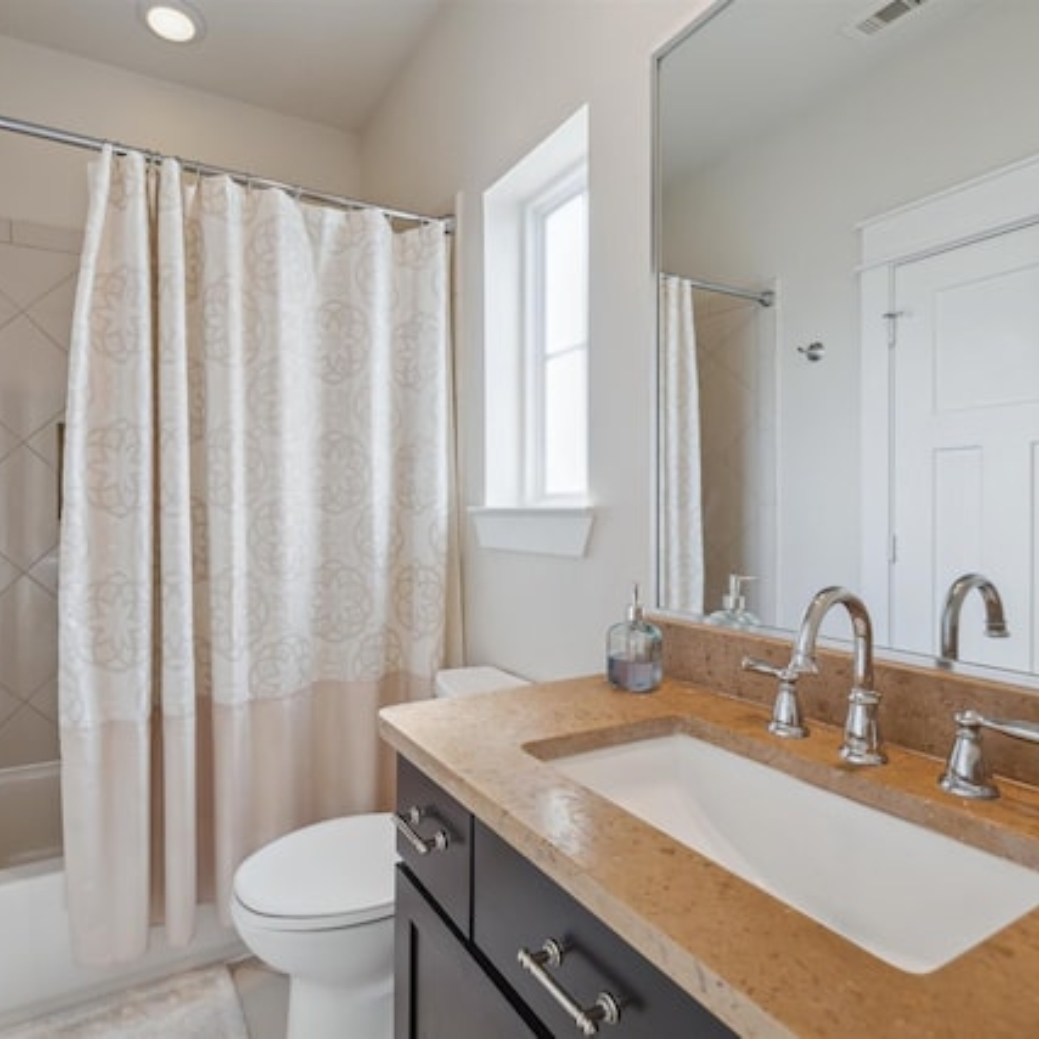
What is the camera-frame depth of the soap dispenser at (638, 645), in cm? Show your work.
Edges: (634, 584), (634, 693)
True size parallel to the image plane ≈ 18.0 cm
Size in the image = 693 - 584 = 109 px
Focal length ≈ 630 px
Depth = focal length * true size / size in the image = 630 * 18.0 / 109 = 104.0 cm
